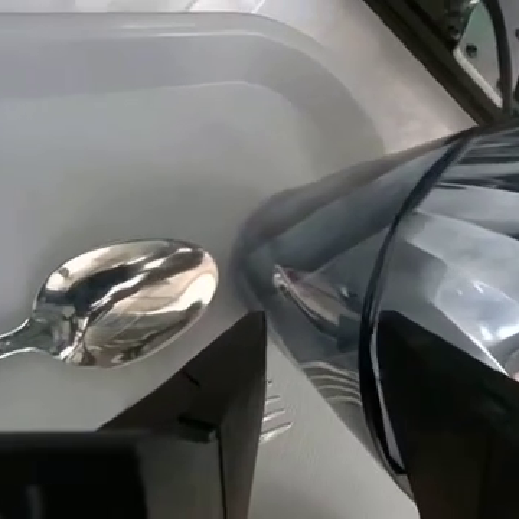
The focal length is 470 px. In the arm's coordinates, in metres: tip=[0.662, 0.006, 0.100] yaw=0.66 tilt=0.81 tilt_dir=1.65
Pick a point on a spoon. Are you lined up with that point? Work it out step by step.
Spoon: pixel (123, 297)
Where the gripper would land if lowered vertically: (206, 361)
Gap right in the picture ≈ -0.034 m
Gap up in the picture ≈ 0.019 m
Picture right, in the arm's axes = (cos(yaw), sin(yaw)) = (cos(0.66), sin(0.66)) = (0.790, 0.613)
Picture up, in the arm's axes = (-sin(yaw), cos(yaw)) = (-0.613, 0.790)
Move = gap right · picture right + gap up · picture up = -0.034 · (0.790, 0.613) + 0.019 · (-0.613, 0.790) = (-0.039, -0.006) m
Goal = tip + move = (0.662, 0.006) + (-0.039, -0.006) = (0.623, 0.000) m
Distance to move = √((-0.039)² + (-0.006)²) = 0.039 m
Lined up (within 0.02 m)? 0.039 ≥ 0.02, so no
